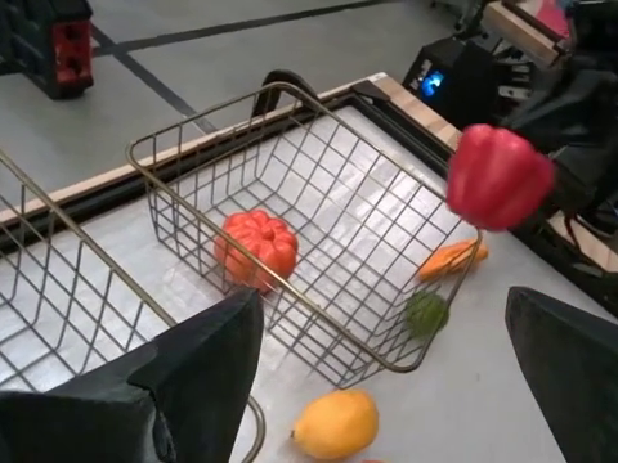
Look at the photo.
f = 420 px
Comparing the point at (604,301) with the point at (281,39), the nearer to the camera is the point at (604,301).
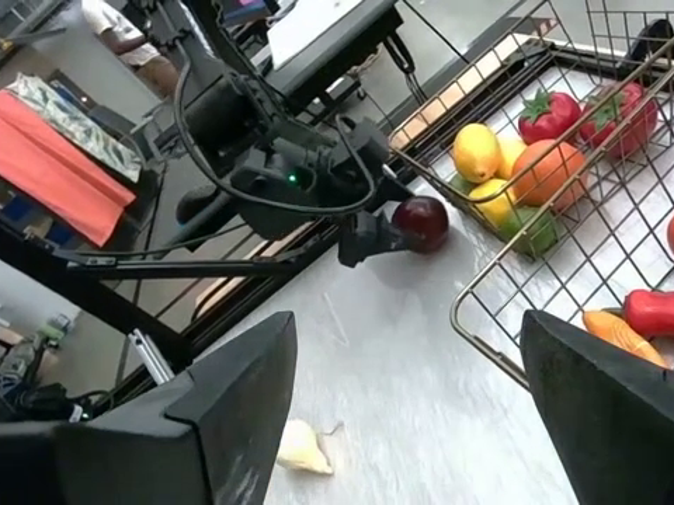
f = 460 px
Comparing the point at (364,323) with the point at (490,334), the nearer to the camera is the point at (490,334).
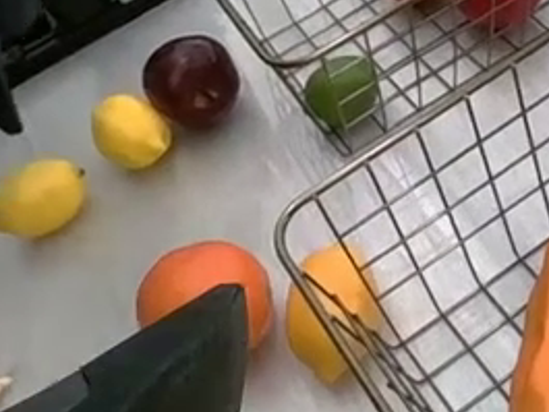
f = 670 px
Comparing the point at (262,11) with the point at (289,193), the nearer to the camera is the point at (289,193).
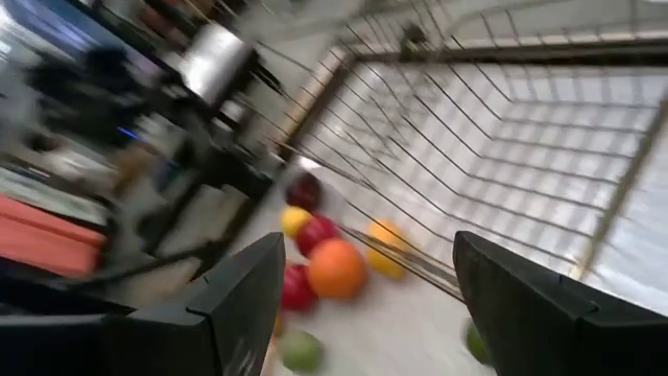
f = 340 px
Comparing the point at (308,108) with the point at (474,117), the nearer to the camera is the point at (474,117).
